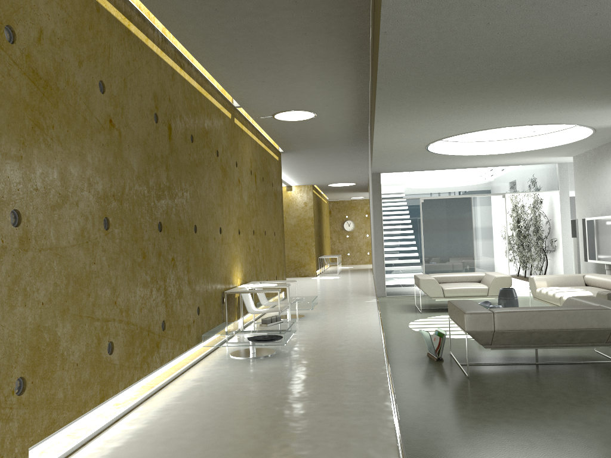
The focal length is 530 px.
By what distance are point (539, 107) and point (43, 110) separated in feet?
17.3

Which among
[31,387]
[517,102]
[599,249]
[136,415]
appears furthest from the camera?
[599,249]

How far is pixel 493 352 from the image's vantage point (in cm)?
563

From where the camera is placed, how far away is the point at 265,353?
6022mm

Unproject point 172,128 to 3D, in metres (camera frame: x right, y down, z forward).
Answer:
(-1.32, -1.00, 5.27)

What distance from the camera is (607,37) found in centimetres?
400

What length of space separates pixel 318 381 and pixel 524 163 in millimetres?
8106

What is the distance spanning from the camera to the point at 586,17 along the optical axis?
3.60 metres

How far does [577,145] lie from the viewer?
9.03 m

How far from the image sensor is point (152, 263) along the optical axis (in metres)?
4.63

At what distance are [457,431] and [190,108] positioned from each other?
424 cm

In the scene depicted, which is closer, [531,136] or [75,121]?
[75,121]

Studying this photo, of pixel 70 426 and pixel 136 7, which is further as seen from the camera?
pixel 136 7

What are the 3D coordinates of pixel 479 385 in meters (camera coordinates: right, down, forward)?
(1.45, 1.30, 4.41)

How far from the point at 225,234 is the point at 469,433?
4437 millimetres

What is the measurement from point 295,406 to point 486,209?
27.6 ft

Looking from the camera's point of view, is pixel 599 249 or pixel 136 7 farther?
pixel 599 249

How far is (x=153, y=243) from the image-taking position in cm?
467

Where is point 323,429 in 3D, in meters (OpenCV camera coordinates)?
(0.12, 1.34, 3.54)

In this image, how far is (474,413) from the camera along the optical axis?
3.72m

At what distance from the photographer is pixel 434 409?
12.6ft

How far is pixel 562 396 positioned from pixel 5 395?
3.75 meters

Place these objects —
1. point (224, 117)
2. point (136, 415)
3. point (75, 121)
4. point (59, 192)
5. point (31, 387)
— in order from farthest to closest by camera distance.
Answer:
point (224, 117) > point (136, 415) > point (75, 121) > point (59, 192) > point (31, 387)
